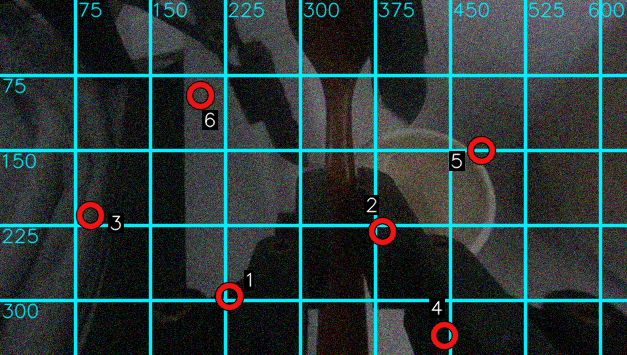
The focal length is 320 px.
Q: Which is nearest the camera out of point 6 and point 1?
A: Point 1
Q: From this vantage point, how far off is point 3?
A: Roughly 10.1 inches
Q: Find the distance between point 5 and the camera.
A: Roughly 8.4 inches
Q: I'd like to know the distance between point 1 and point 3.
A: Roughly 9.9 inches
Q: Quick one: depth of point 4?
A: Roughly 2.2 inches
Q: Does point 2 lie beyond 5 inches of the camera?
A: No
